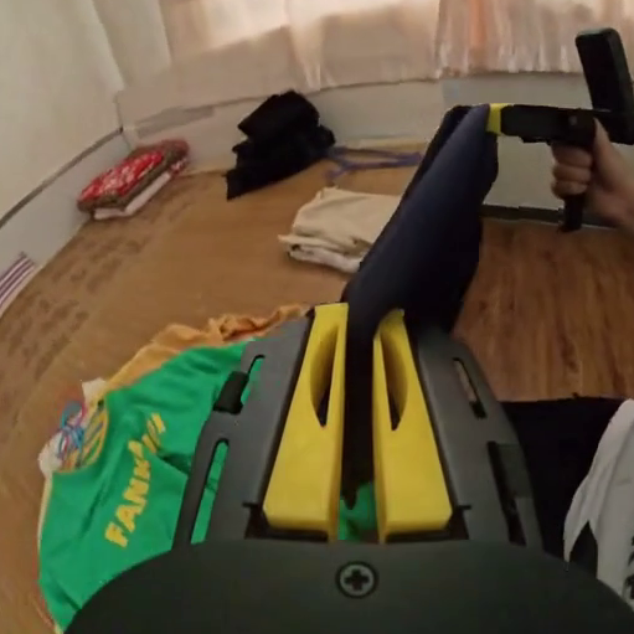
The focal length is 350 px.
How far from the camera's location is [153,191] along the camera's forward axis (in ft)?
5.59

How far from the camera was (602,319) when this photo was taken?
1.12 m

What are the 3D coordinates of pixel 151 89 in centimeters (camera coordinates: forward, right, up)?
(166.3, -100.3, 128.9)

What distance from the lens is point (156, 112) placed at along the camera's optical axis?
1.74 meters

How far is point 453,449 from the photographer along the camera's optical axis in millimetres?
70

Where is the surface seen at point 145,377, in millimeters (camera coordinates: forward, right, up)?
(722, -381, -133)

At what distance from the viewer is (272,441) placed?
7.7 cm

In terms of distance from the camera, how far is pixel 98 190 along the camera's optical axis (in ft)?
5.40

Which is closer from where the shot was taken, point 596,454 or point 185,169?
point 596,454

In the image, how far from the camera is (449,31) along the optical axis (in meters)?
0.95

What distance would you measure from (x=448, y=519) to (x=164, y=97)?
2241 millimetres

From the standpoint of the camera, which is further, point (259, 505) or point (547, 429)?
point (547, 429)

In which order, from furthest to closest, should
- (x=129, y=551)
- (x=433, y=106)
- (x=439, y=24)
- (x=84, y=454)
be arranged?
(x=433, y=106) > (x=439, y=24) > (x=84, y=454) > (x=129, y=551)

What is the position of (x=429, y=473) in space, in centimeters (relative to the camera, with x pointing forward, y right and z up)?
(6.7, 2.3, -3.3)

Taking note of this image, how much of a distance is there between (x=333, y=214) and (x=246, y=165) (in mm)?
635

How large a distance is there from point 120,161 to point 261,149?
1188 millimetres

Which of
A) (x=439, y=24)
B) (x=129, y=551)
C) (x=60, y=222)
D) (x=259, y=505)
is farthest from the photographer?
(x=60, y=222)

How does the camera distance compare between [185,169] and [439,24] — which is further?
[185,169]

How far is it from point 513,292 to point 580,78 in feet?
3.17

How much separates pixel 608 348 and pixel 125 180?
2.34 meters

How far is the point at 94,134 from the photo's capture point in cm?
177.4

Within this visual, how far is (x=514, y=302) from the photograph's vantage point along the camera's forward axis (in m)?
1.32

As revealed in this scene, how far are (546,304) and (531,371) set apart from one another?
35.8cm
